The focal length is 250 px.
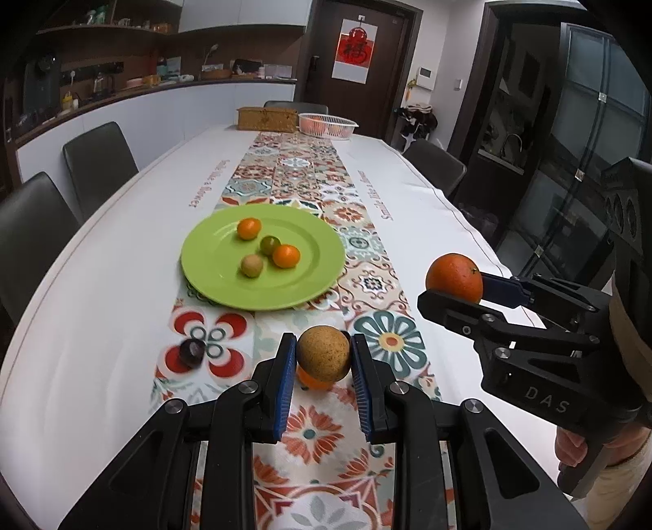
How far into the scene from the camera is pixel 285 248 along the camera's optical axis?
12.08 inches

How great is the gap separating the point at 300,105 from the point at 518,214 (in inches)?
54.56

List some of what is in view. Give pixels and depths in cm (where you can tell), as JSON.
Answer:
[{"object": "table", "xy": [102, 310]}, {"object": "small round tan fruit", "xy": [324, 353], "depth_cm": 10.5}, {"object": "dark plum", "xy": [192, 351], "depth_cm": 20.0}, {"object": "patterned runner", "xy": [310, 171], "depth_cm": 59.6}, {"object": "green plate", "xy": [212, 281], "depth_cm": 27.1}]

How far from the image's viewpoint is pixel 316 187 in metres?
0.53

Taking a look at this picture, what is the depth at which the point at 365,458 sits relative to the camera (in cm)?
17.2

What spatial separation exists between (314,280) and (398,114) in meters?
2.29

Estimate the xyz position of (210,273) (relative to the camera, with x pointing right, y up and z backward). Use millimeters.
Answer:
(-136, 4, -282)

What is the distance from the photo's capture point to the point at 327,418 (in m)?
0.20

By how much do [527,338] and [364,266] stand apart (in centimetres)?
28.1

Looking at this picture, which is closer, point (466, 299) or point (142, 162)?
point (466, 299)

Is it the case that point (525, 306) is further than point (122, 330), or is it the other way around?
point (122, 330)

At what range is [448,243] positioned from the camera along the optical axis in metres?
0.46

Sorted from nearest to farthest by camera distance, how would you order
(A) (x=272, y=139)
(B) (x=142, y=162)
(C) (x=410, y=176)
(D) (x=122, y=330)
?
(D) (x=122, y=330), (C) (x=410, y=176), (A) (x=272, y=139), (B) (x=142, y=162)

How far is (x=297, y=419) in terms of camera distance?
0.19m

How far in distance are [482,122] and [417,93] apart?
28.94 inches

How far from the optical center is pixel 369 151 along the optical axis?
0.88m

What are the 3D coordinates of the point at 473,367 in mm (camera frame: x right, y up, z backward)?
(185, -111, -254)

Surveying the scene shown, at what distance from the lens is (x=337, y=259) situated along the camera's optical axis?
0.33m
